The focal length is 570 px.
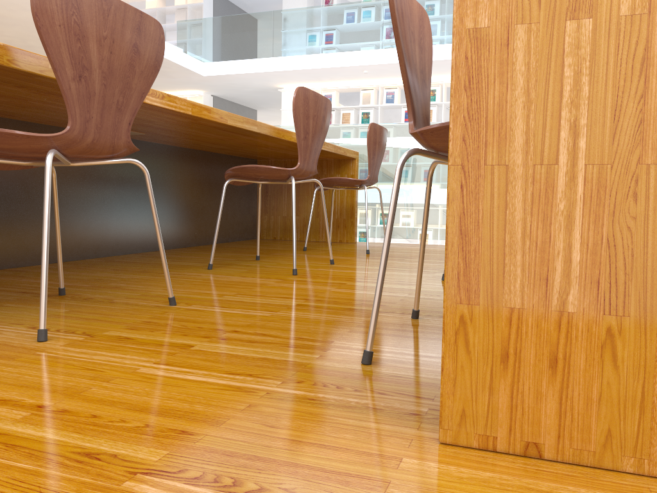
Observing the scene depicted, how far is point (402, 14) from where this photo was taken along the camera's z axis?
40.9 inches

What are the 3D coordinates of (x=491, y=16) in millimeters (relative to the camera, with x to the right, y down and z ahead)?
(169, -239, 590)

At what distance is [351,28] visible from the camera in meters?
8.71

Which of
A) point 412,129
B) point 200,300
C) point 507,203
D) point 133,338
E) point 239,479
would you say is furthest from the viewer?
point 200,300

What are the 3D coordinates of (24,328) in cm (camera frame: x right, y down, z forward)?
(-62, 17, 116)

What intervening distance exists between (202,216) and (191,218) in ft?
0.37

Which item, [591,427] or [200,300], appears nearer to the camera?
[591,427]

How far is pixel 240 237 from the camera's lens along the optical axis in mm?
3800

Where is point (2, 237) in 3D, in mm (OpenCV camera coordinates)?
(-1204, -32, 2099)

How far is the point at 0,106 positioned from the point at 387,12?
24.9 ft

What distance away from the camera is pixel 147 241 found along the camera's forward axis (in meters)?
2.89

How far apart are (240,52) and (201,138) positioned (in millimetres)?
7284

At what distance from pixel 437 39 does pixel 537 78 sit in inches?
328

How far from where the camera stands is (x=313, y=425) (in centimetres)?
69

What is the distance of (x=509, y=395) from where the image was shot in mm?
610

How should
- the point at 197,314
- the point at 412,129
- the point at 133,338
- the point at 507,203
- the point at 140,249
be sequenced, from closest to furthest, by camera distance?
the point at 507,203, the point at 412,129, the point at 133,338, the point at 197,314, the point at 140,249

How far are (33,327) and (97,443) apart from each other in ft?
2.15

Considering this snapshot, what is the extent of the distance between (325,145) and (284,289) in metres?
1.60

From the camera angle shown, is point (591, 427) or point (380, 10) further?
point (380, 10)

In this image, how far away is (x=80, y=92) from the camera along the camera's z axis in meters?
1.16

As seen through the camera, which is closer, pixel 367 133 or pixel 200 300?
pixel 200 300

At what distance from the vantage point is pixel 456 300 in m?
0.62

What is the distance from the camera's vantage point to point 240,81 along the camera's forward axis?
9.88 m
